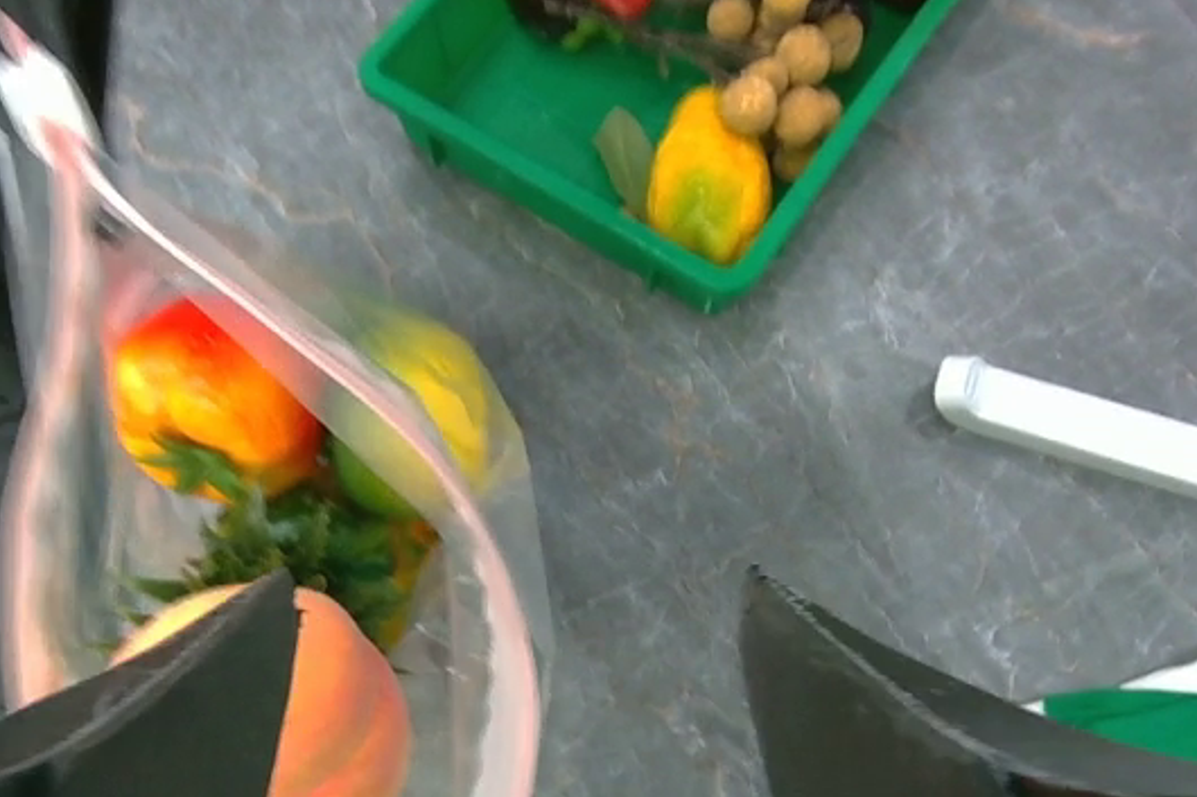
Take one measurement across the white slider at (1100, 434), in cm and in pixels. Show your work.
Actual size ~ 3.2 cm
Edges: (1090, 466), (1111, 403)
Size in the image = sqrt((1111 - 1090)**2 + (466 - 403)**2) = 66 px
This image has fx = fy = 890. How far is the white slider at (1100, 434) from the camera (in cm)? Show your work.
Distance from the camera = focal length * actual size / size in the image = 890 * 3.2 / 66 = 43.2 cm
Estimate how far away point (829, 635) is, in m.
0.11
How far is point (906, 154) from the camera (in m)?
0.51
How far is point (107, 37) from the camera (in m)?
0.20
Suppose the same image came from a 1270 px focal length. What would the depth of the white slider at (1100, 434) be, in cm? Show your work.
Distance from the camera = focal length * actual size / size in the image = 1270 * 3.2 / 66 = 61.6 cm
